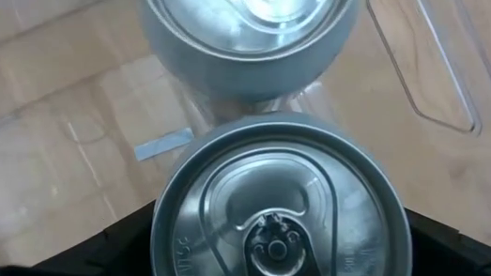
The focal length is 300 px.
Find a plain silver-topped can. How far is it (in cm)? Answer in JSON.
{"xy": [282, 233], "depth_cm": 6.8}
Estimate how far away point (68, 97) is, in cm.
19.5
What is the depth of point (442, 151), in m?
0.201
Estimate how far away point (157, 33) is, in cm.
8.1
